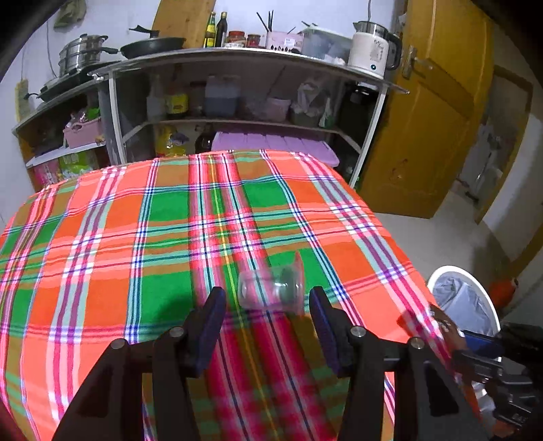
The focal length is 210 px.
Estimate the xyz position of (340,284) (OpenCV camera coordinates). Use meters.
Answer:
(0.059, 0.040, 0.165)

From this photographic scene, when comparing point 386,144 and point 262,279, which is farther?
point 386,144

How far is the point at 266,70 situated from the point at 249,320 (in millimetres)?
1132

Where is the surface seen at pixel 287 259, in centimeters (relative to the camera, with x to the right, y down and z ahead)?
(1.6, 1.9, 17.8)

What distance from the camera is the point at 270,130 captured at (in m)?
0.935

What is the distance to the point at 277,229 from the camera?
0.201 metres

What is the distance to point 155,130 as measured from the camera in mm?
897

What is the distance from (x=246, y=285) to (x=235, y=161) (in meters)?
0.196

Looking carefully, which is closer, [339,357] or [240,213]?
[339,357]

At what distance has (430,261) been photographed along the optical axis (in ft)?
3.111

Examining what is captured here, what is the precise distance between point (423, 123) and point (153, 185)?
117.2 centimetres

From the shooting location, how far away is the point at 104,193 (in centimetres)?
19.8

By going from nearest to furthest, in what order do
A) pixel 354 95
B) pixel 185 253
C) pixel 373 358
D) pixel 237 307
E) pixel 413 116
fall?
pixel 373 358 < pixel 237 307 < pixel 185 253 < pixel 413 116 < pixel 354 95

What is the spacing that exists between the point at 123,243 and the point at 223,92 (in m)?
0.906

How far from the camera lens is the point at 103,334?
0.332ft

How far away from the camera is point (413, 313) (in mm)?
147

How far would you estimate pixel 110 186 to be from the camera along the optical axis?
0.207 meters

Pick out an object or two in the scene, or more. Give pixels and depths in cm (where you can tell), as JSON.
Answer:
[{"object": "yellow door", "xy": [431, 119]}, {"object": "metal shelf", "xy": [238, 54]}, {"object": "small clear plastic cup", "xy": [272, 285]}, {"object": "plaid tablecloth", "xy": [102, 237], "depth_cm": 15.8}, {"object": "sachet", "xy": [441, 322]}]
